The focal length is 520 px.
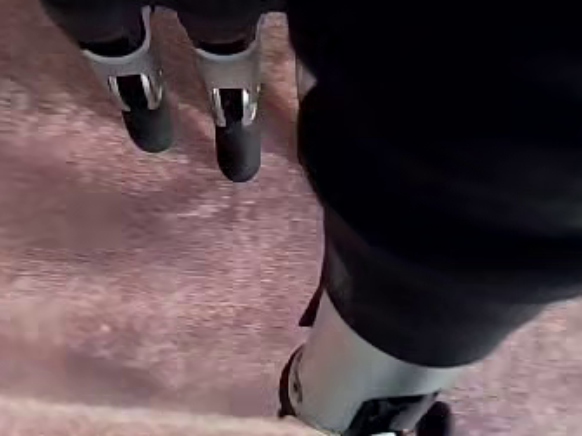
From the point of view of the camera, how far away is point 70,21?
98mm

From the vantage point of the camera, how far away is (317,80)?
7.2 centimetres

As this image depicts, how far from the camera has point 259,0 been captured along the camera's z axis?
81 mm

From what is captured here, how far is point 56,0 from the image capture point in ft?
0.293

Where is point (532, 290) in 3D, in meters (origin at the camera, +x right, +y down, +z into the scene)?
(0.031, 0.009, 0.066)

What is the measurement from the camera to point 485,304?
0.069 m

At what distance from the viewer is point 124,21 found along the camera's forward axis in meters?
0.101

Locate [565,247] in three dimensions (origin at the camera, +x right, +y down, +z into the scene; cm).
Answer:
(3.5, 0.4, 6.6)

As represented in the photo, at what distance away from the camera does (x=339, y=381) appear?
0.103 m

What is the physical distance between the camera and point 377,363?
0.092 m

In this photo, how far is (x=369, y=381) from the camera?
98 mm

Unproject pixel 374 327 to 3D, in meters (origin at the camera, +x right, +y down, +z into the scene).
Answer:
(0.013, 0.018, 0.084)
